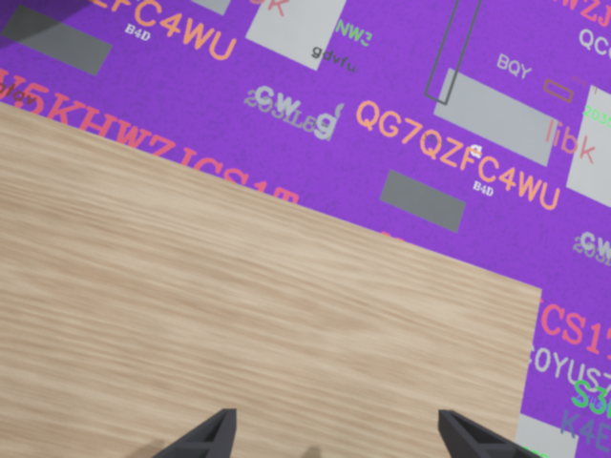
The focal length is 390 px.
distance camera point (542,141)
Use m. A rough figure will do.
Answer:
Roughly 0.19 metres from the viewpoint.
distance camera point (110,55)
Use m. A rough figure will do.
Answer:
Roughly 0.16 metres from the viewpoint.
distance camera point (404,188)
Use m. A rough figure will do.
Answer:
Roughly 0.17 metres from the viewpoint.
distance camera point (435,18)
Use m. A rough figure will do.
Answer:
Roughly 0.19 metres from the viewpoint.
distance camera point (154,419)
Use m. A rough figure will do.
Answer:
Roughly 0.14 metres from the viewpoint.
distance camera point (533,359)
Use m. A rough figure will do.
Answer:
Roughly 0.17 metres from the viewpoint.
